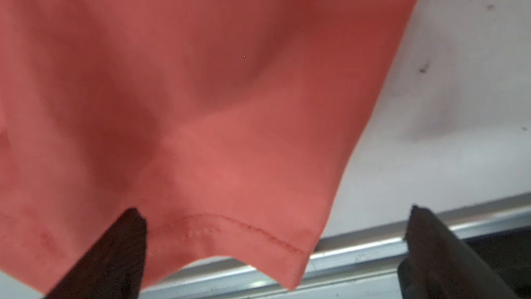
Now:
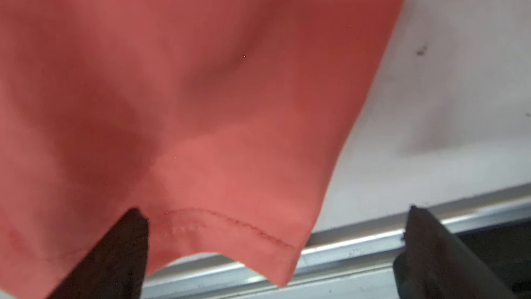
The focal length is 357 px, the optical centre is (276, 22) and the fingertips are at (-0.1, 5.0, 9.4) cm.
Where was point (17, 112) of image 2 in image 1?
[53, 124]
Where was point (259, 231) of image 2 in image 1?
[270, 236]
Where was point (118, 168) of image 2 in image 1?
[142, 175]
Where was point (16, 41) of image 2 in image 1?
[53, 59]
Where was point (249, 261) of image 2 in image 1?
[259, 265]
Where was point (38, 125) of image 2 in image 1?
[72, 135]
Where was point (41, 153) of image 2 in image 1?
[74, 161]
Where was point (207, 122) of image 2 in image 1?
[223, 132]
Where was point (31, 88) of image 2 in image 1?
[65, 101]
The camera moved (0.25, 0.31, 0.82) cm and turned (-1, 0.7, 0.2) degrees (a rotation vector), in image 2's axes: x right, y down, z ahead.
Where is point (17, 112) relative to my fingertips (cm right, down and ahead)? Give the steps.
Same point in image 1: (53, 124)
Lens distortion: small
With the camera's turn undone = (53, 124) rotated by (1, -0.7, -0.2) degrees = (48, 119)
Disparity in x = 48 - 17 = 31 px
Pixels from centre = 48 - 276 = -228 px
Depth = (focal length * move right - pixels from centre * move ahead) / disparity = (357 * 0.25 - (-228) * 0.82) / 31 = (89.25 - (-186.96)) / 31 = 276.21 / 31 = 8.9 cm
Right of the camera ≈ -6.4 cm
Down from the camera ≈ 2.1 cm
Offset = (right, down, depth) - fingertips = (-6.4, 2.1, 8.9) - (-0.1, 5.0, 9.4) = (-6.3, -2.9, -0.5) cm
Between the fingers? no
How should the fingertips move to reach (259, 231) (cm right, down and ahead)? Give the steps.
Same point in image 1: (270, 236)
Lens distortion: small
With the camera's turn undone = (270, 236) rotated by (1, -0.7, -0.2) degrees = (266, 228)
Disparity in x = 266 - 259 = 7 px, too small to triangulate
Estimated depth ≈ 12.7 cm
Right of the camera ≈ -0.6 cm
Down from the camera ≈ 7.0 cm
Offset = (right, down, depth) - fingertips = (-0.6, 7.0, 12.7) - (-0.1, 5.0, 9.4) = (-0.5, 2.0, 3.3) cm
Between the fingers? no
